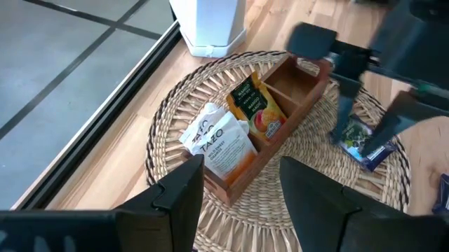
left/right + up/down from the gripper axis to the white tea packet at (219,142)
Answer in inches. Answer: 0.7 in left, 1.9 in down
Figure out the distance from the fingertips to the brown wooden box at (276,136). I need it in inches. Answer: 7.6 in
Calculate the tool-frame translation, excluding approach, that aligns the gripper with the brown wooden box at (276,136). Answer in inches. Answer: 2.2 in right, 2.2 in down
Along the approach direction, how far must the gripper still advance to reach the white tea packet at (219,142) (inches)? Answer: 5.5 in
